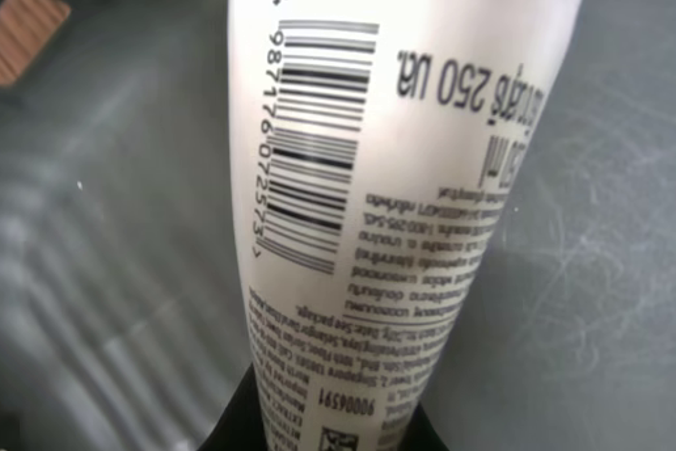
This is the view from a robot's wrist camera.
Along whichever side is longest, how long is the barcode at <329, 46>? 33 mm.
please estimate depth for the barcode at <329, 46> 54 mm.
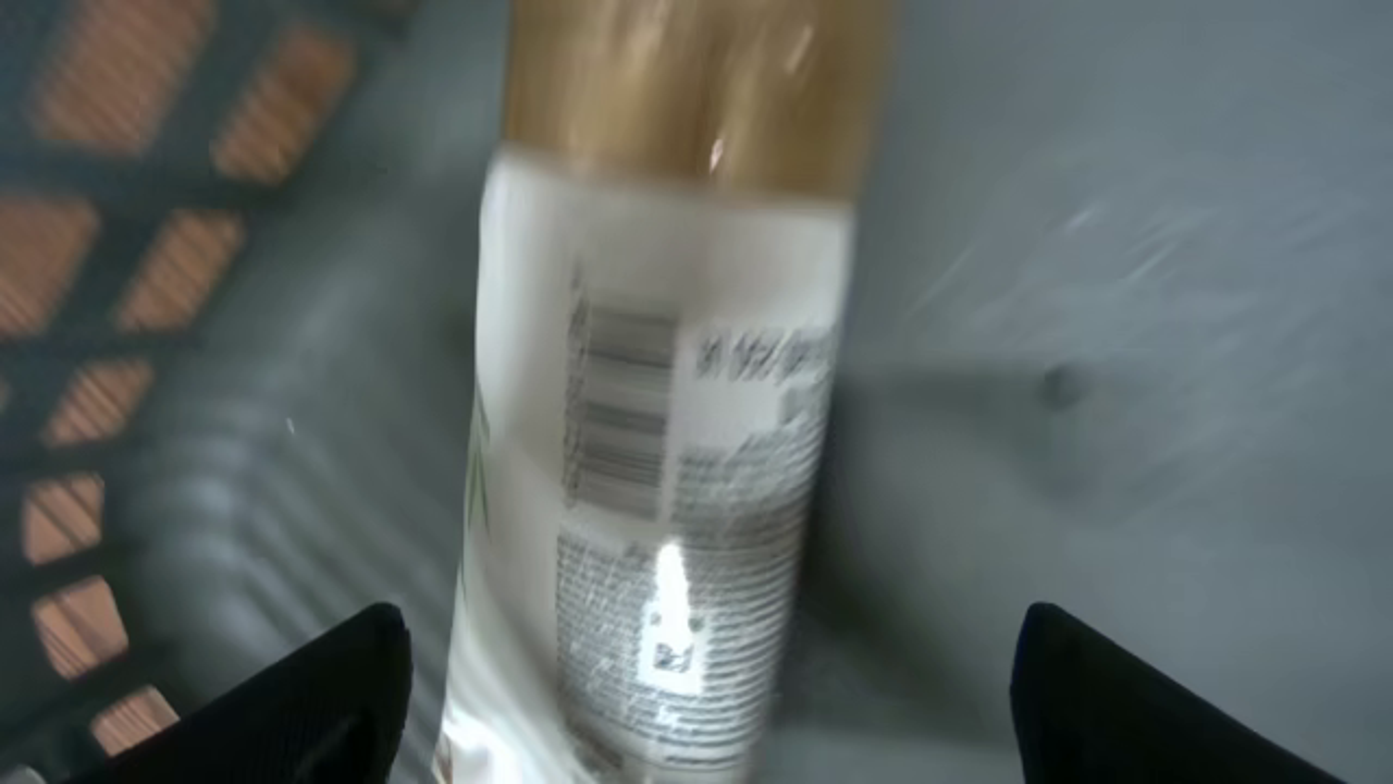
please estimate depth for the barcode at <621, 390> 80 mm.
